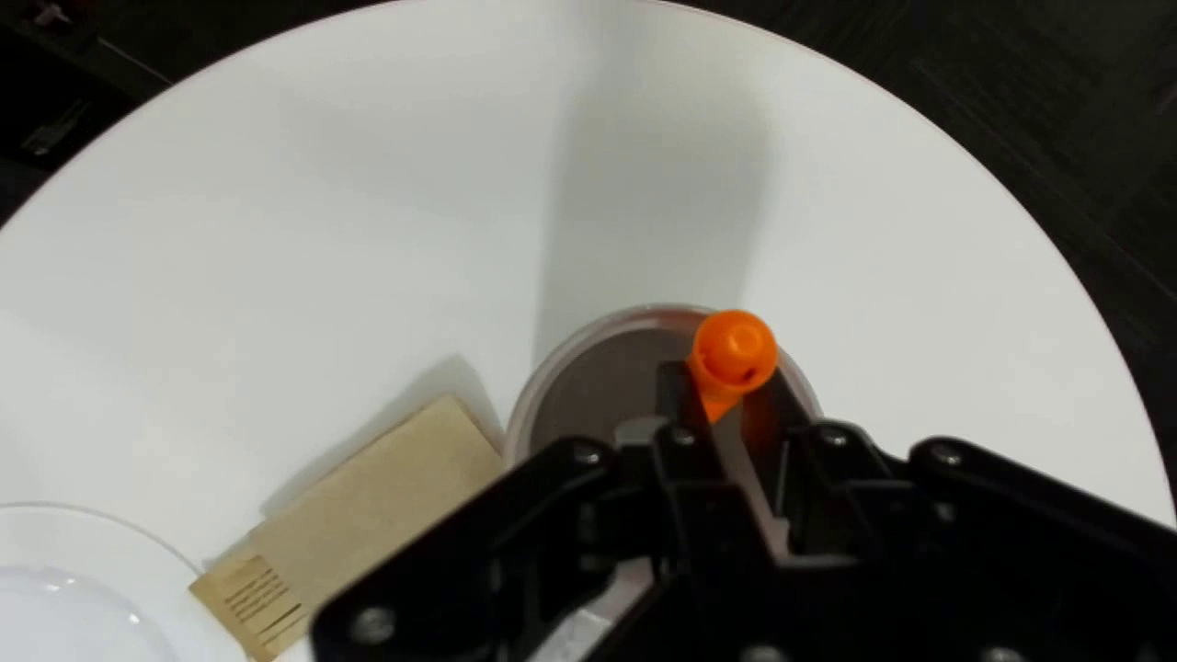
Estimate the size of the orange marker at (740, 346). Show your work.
Actual span ≈ 2.1 cm
Endpoints: (695, 382), (767, 325)
Span in pixels = √((767 − 695)² + (382 − 325)²) = 92 px
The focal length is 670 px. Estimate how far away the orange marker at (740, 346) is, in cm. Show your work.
Distance = focal length × actual span ÷ span in pixels = 670 × 2.1 ÷ 92 = 15.3 cm
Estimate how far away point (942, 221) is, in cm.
31.9
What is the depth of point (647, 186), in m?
0.306
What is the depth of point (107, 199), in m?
0.288
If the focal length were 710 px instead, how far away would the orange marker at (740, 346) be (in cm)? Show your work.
Distance = focal length × actual span ÷ span in pixels = 710 × 2.1 ÷ 92 = 16.2 cm
